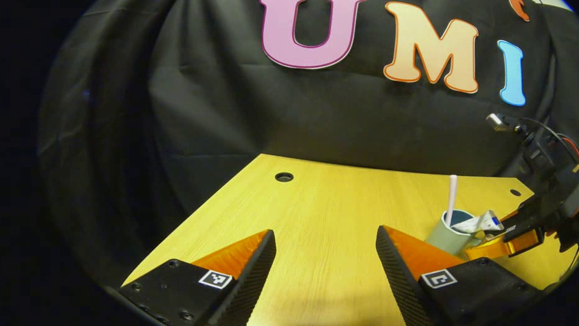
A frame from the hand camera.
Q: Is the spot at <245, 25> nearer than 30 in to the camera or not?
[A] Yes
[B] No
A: A
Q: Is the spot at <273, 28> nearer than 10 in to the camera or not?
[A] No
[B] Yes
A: A
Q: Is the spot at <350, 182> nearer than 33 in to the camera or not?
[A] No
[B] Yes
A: B
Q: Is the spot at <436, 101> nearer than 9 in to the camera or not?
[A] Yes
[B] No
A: B
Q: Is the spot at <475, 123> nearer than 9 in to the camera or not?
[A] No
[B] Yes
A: A
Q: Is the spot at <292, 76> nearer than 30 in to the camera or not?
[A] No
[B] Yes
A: B
